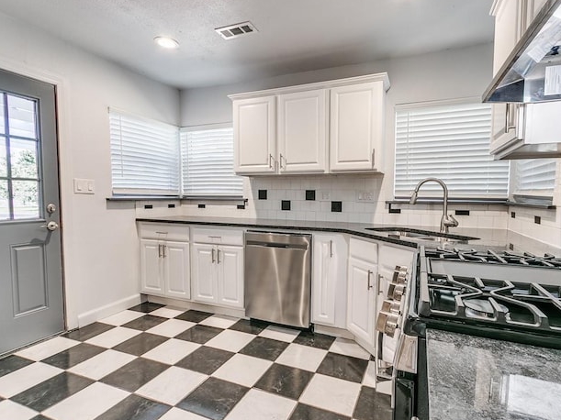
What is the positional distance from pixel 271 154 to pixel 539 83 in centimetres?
209

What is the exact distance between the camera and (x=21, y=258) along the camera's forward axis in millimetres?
2227

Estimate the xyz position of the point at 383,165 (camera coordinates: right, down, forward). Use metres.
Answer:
(0.95, -0.41, 2.78)

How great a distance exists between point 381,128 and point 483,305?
206cm

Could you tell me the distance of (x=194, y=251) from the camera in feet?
9.73

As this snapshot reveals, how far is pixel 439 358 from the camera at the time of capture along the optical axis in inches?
20.3

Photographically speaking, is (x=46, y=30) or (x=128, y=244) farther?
(x=128, y=244)

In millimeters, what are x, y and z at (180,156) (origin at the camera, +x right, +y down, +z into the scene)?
(-1255, -674, 3763)

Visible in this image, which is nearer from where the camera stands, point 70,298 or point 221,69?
point 70,298

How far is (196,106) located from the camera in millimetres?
3627

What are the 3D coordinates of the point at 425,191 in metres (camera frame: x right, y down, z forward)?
(1.29, -0.17, 2.70)

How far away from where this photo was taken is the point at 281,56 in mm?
2745

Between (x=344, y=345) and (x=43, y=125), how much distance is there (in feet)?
9.56

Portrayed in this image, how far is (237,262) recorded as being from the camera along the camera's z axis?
9.14 feet

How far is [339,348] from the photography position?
2330 mm

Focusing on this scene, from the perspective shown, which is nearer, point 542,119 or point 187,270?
point 542,119

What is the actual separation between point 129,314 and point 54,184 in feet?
4.50

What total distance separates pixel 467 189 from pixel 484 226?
0.33m

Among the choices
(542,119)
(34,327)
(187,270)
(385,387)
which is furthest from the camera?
(187,270)

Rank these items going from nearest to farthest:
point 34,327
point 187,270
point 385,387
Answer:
point 385,387, point 34,327, point 187,270

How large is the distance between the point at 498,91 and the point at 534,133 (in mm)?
286

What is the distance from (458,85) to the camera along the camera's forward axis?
2578mm

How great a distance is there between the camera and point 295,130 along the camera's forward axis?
9.18ft
